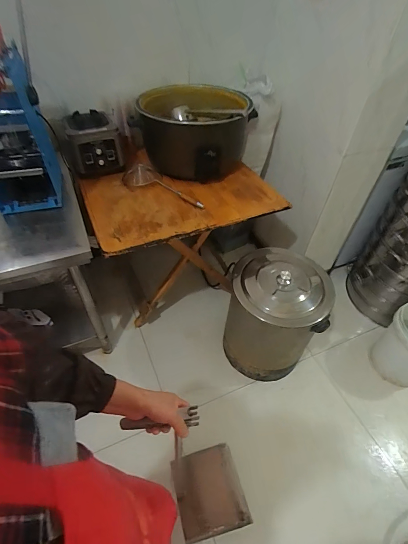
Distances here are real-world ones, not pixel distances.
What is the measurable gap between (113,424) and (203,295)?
0.87m

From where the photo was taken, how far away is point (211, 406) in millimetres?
1380

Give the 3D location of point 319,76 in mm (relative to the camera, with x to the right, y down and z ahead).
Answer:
(445, -754, 1184)

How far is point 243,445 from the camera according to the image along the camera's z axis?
1.33 meters

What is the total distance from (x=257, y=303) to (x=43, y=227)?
0.82 m

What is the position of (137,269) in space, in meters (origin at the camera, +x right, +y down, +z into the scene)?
(-0.347, -0.013, 1.611)

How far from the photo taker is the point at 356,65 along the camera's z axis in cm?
108.4

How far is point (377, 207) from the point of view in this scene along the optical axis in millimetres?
1618

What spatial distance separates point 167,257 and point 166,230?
47.4 cm

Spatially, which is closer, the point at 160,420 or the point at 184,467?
the point at 160,420

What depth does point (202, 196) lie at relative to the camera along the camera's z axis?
4.287 feet

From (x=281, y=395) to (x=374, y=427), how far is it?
43.3cm

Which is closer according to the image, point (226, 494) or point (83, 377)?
point (83, 377)

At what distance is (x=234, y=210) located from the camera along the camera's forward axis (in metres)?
1.22

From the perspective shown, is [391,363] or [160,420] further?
[391,363]

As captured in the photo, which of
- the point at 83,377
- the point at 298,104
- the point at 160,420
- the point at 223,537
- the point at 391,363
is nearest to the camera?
the point at 83,377

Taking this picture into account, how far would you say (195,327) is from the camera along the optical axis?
5.461 ft

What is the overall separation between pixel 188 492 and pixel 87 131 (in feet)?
4.33

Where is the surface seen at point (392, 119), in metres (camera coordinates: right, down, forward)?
(0.723, -0.585, 1.174)

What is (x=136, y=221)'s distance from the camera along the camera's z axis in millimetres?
1158

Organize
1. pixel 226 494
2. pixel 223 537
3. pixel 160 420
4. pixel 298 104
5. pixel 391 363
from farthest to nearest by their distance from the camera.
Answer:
pixel 391 363 > pixel 298 104 > pixel 223 537 > pixel 226 494 > pixel 160 420

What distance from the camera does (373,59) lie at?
3.385ft

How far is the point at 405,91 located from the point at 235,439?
4.950ft
